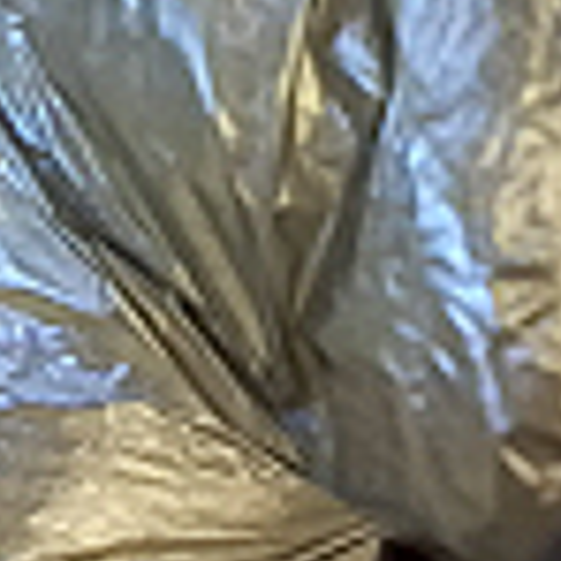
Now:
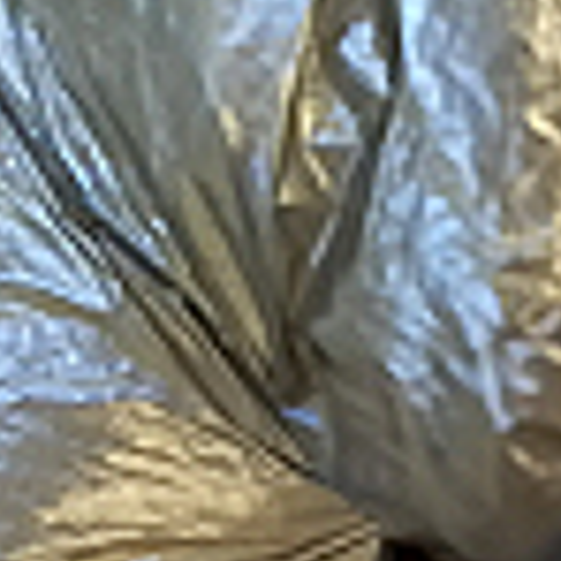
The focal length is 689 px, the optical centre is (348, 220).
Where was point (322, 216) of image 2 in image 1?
[320, 216]
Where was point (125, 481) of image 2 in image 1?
[122, 484]
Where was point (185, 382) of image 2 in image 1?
[185, 387]
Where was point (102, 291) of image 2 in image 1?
[99, 298]
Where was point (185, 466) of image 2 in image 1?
[183, 468]
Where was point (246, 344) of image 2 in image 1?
[246, 350]
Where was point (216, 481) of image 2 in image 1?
[214, 482]
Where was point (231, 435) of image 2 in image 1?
[226, 436]
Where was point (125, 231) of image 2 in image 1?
[117, 232]
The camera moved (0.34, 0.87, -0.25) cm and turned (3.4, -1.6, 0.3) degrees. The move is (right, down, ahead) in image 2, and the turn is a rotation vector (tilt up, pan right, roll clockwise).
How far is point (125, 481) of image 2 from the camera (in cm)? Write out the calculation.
In image 1: (122, 484)
Lens distortion: small
Corrected for the turn = (122, 484) rotated by (-3.4, 1.6, -0.3) degrees = (139, 531)
Disparity in y = 531 − 481 = 50 px
Pixels from centre = 531 − 220 = 311 px
Depth = (focal length × move down − pixels from centre × move ahead) ÷ disparity = (689 × 0.87 − 311 × (-0.25)) ÷ 50 = (599.43 − (-77.75)) ÷ 50 = 677.18 ÷ 50 = 13.5 cm
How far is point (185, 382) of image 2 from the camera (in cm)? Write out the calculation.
In image 1: (185, 387)
Lens distortion: small
Corrected for the turn = (185, 387) rotated by (-3.4, 1.6, -0.3) degrees = (204, 431)
Disparity in y = 431 − 382 = 49 px
Pixels from centre = 431 − 220 = 211 px
Depth = (focal length × move down − pixels from centre × move ahead) ÷ disparity = (689 × 0.87 − 211 × (-0.25)) ÷ 49 = (599.43 − (-52.75)) ÷ 49 = 652.18 ÷ 49 = 13.3 cm
